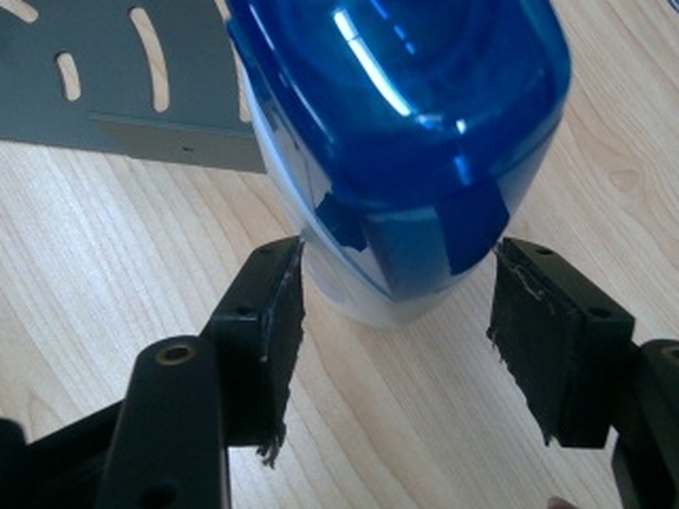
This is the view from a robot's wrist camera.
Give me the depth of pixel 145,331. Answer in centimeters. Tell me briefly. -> In this image, the depth of pixel 145,331 is roughly 20.4cm.
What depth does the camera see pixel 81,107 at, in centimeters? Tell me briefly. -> The range from the camera to pixel 81,107 is 21.8cm.
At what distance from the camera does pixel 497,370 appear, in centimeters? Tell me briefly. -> Relative to the camera, pixel 497,370 sits at a depth of 20.6cm.
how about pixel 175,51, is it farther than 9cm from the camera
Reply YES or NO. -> YES
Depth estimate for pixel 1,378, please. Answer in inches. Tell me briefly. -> The distance from the camera to pixel 1,378 is 7.8in.
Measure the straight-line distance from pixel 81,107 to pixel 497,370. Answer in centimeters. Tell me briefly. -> Pixel 497,370 lies at a distance from pixel 81,107 of about 22.7cm.
